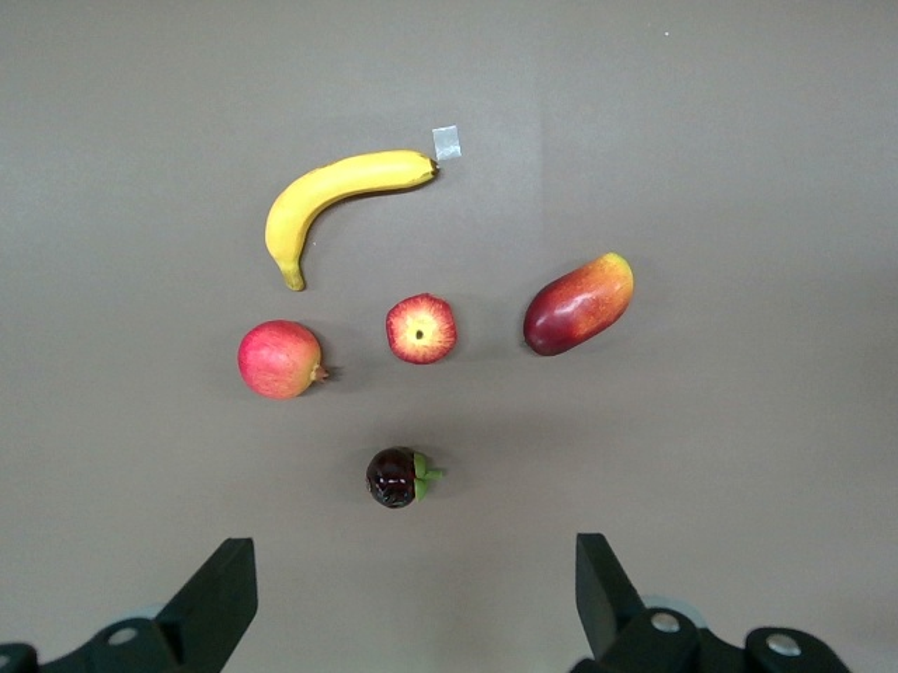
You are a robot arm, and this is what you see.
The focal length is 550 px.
Input: What forward distance along the gripper's axis separates the fingertips from the banana?
Options: 35.9 centimeters | 75.0 centimeters
Output: 35.9 centimeters
Input: Estimate how much forward motion is left before the fingertips draw even with the apple seen at (423, 335).
Options: 34.0 centimeters | 142.7 centimeters | 69.6 centimeters
Output: 34.0 centimeters
Input: how far should the hand go to the side and up or down to be in front of the banana
Options: 4.5 centimeters to the right and 19.3 centimeters down | 4.5 centimeters to the right and 19.3 centimeters up | 4.5 centimeters to the left and 19.3 centimeters up | 4.5 centimeters to the left and 19.3 centimeters down
Output: 4.5 centimeters to the left and 19.3 centimeters up
Input: Say whether I should move up or down, in my camera's view, to point at the apple seen at (423, 335).
Options: down | up
Output: up
